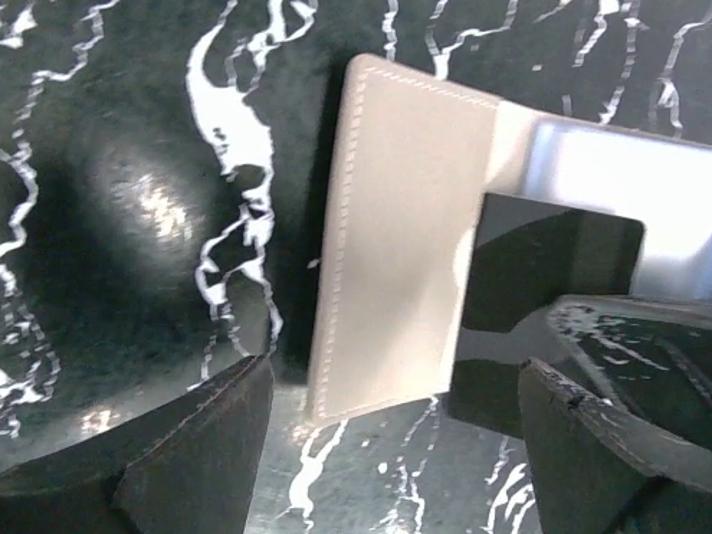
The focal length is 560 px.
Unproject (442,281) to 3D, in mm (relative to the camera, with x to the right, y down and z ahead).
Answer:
(29, 5, 186)

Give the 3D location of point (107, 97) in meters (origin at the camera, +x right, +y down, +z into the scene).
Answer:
(-0.055, -0.037, 0.130)

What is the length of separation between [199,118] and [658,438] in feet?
0.395

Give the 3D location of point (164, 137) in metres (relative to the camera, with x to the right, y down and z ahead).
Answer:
(-0.045, -0.031, 0.138)

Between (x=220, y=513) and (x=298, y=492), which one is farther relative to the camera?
(x=298, y=492)

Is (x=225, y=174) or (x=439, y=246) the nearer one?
(x=225, y=174)

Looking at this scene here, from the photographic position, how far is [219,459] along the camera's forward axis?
107mm

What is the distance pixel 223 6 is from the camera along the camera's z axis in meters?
0.136

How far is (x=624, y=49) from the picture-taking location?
0.668 ft

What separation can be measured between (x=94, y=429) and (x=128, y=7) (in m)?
0.102

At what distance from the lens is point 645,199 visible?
0.566 ft

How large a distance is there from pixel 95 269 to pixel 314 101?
0.069m

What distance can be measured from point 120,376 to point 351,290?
6.6 centimetres

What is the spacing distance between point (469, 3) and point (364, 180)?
0.207 feet

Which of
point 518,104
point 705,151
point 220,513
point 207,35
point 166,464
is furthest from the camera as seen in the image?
point 518,104

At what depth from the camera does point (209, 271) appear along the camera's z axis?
0.498 ft

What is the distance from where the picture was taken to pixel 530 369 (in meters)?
0.134

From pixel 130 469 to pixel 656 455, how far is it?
0.073 metres

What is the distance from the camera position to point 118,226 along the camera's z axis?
0.138 m

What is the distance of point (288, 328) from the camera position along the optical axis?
16.8cm

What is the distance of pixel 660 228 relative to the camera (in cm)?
17.1

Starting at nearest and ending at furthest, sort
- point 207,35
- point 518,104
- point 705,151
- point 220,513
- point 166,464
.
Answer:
point 166,464 < point 220,513 < point 207,35 < point 705,151 < point 518,104

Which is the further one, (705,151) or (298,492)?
(298,492)
